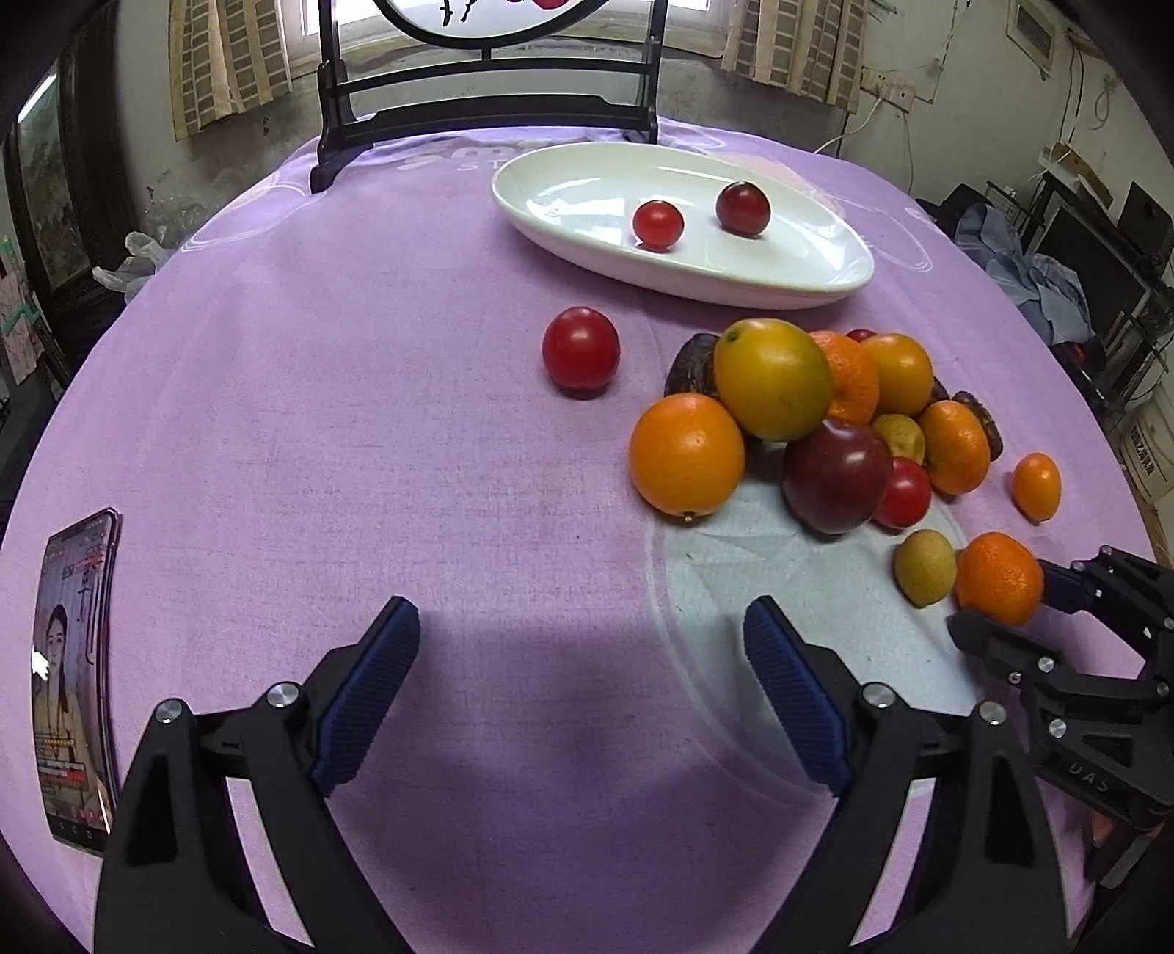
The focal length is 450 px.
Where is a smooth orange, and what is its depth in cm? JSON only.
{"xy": [687, 452], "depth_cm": 12.7}
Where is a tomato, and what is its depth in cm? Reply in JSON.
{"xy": [580, 343], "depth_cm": 16.1}
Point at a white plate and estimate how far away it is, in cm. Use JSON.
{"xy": [572, 197], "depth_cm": 27.8}
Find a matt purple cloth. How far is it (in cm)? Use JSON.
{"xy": [323, 419], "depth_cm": 16.1}
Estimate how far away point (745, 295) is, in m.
0.185
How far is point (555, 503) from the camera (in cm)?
15.0
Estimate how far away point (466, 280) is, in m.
0.219
